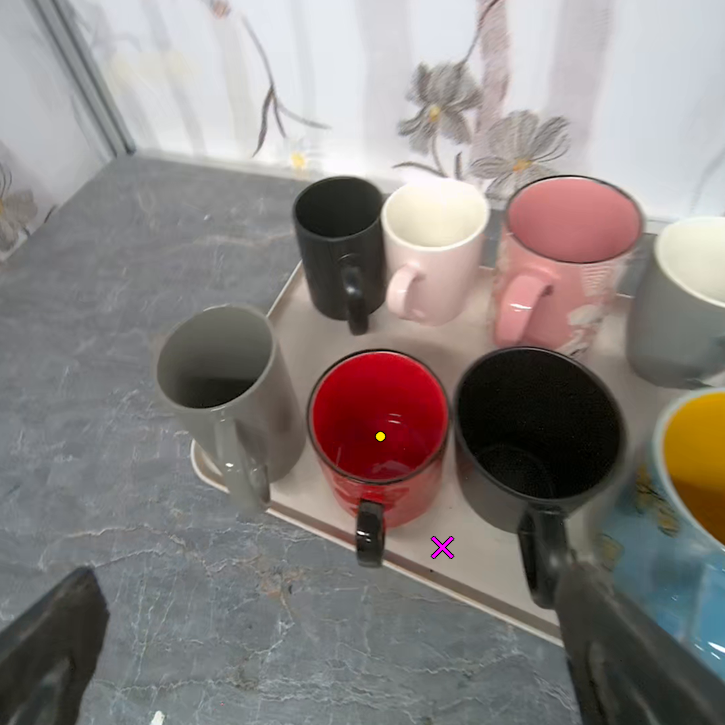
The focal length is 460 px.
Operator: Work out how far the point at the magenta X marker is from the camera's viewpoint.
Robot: 312mm
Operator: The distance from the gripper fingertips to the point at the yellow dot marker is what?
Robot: 259mm
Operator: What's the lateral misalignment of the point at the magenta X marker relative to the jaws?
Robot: right by 80mm
